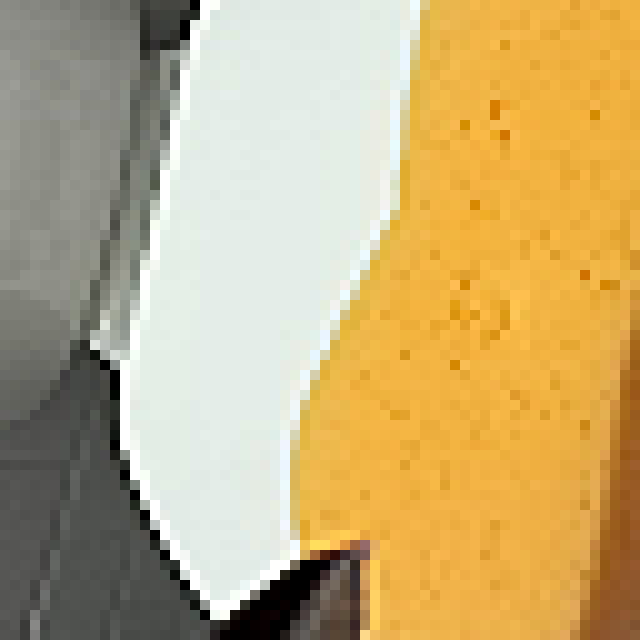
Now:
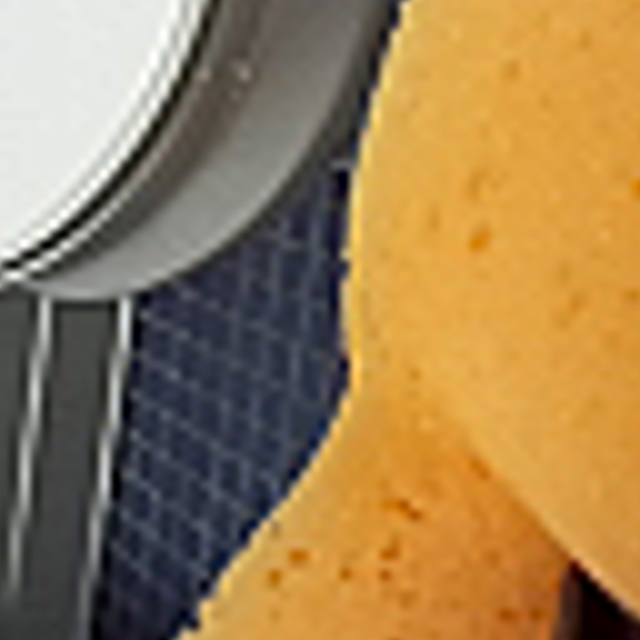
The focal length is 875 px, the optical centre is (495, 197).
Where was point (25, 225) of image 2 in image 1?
out of view
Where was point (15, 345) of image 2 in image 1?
hidden
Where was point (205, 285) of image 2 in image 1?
hidden
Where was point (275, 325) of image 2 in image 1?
hidden
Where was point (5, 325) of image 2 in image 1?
hidden
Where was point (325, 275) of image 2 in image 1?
hidden
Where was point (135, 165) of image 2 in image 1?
out of view
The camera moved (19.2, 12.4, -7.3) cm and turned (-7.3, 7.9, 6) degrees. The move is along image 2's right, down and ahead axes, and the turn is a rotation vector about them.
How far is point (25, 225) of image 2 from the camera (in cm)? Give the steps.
Match in image 1: out of view, so can't triangulate
Depth ≈ 36.3 cm
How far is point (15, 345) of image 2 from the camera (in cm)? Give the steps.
Match in image 1: hidden, so can't triangulate
Depth ≈ 105.3 cm
